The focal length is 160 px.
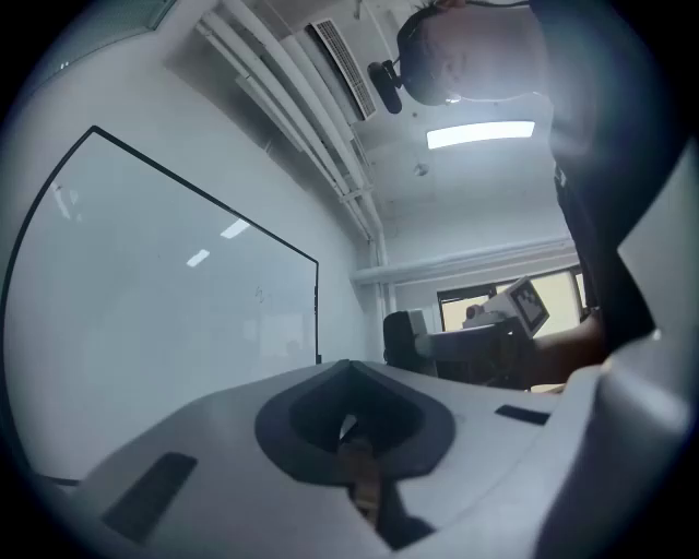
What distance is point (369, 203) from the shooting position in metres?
1.952

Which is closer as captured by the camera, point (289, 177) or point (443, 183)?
point (289, 177)

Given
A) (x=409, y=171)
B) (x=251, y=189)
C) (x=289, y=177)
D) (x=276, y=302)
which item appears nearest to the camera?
(x=276, y=302)

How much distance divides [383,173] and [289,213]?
1563 mm

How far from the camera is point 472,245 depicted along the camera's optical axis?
2110 mm

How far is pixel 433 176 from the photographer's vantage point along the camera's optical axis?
6.778 feet

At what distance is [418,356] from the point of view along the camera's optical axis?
0.486 feet

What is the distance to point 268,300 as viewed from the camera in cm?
68.0

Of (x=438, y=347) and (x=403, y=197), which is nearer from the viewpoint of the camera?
(x=438, y=347)

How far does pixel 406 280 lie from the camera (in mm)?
2401

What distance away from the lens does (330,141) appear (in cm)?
125.3

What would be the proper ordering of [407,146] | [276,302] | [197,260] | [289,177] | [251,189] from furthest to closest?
[407,146]
[289,177]
[251,189]
[276,302]
[197,260]

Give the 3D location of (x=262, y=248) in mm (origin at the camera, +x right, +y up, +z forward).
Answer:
(-396, 140, 692)

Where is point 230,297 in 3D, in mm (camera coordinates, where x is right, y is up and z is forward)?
(-434, -68, 524)

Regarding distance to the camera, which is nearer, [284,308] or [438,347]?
[438,347]

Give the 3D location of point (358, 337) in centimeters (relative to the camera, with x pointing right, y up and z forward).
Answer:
(12.4, -82.9, 223.6)

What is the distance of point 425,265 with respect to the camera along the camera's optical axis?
196.5cm

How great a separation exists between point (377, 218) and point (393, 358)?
2.258 meters

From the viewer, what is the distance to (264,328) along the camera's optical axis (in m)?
0.638

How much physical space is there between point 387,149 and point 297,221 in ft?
4.848

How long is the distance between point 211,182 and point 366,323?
238.8 centimetres

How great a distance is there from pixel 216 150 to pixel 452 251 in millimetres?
2812

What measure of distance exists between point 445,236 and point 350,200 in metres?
1.547
